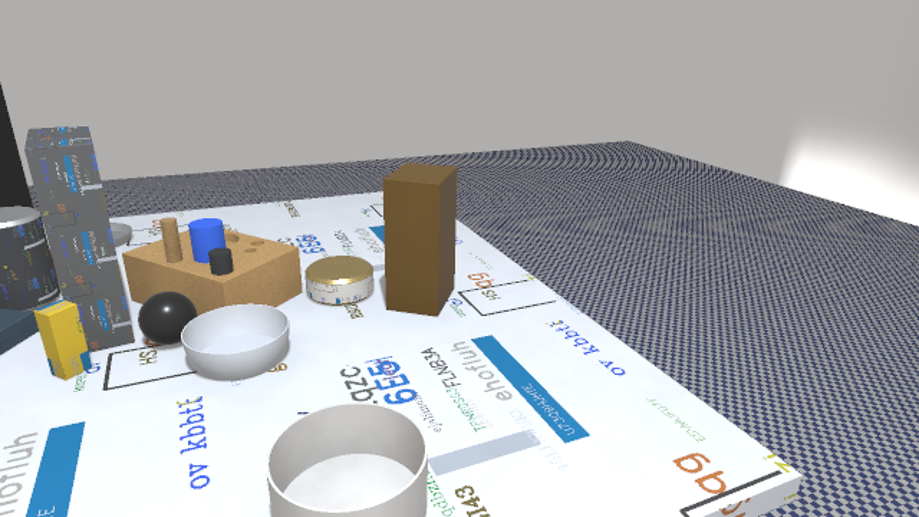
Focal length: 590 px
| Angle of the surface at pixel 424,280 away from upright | 0° |
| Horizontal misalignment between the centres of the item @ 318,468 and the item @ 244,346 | 24.8 centimeters |
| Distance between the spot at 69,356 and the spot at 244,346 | 15.8 centimeters |
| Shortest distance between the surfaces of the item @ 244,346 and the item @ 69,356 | 9.0 centimeters |
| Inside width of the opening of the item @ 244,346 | 10.1 centimeters |
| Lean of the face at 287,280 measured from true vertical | 0° |
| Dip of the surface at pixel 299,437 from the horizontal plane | 90° |
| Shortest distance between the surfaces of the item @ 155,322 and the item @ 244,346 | 0.9 centimeters |
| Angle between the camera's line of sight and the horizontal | 23° |
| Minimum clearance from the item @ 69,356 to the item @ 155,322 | 4.9 centimeters |
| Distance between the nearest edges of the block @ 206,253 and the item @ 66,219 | 0.8 centimeters |
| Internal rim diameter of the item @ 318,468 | 10.7 centimeters |
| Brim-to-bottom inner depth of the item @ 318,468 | 4.8 centimeters |
